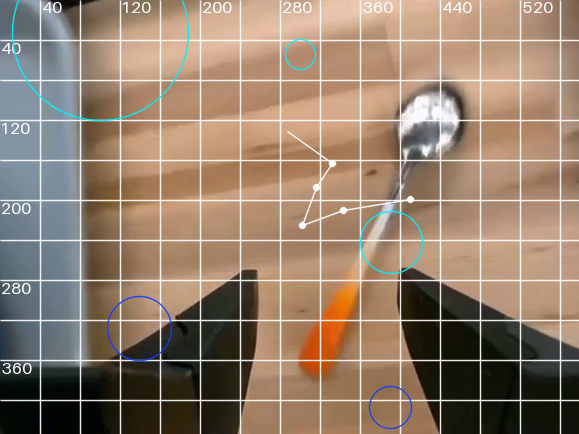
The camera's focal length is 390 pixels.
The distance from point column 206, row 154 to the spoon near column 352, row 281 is 110 mm.
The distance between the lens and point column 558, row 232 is 184 mm.
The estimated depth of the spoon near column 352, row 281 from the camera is 202 mm.
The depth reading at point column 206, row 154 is 229 mm.
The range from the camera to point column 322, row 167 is 214 mm.
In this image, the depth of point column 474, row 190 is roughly 195 mm.
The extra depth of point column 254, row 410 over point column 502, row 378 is 143 mm.
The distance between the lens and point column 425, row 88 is 208 mm.
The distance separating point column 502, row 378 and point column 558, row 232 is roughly 157 mm.
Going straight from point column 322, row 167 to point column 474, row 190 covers 79 mm.
